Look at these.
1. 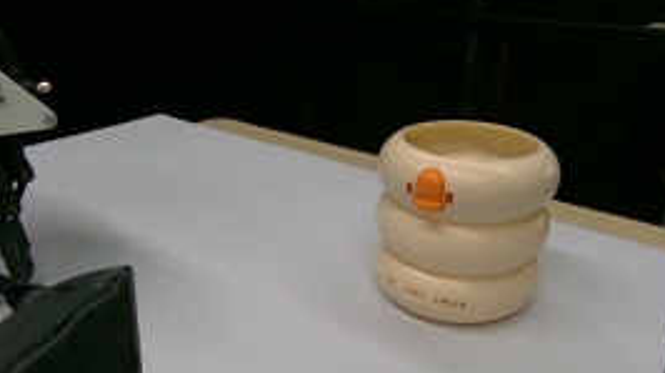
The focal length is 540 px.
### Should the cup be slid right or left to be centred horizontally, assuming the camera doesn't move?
left

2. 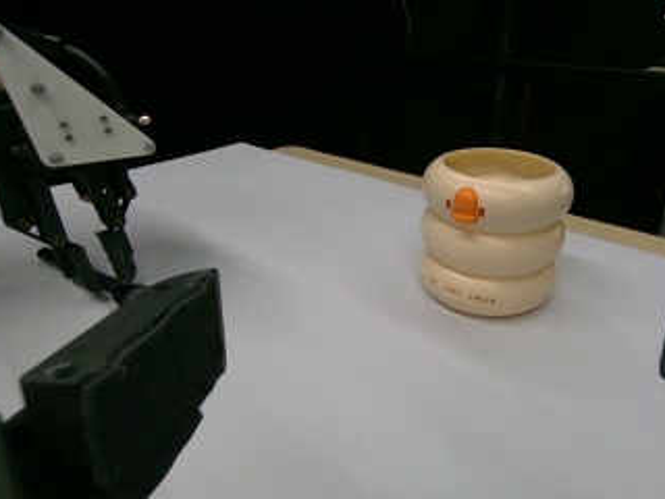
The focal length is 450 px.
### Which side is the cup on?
right

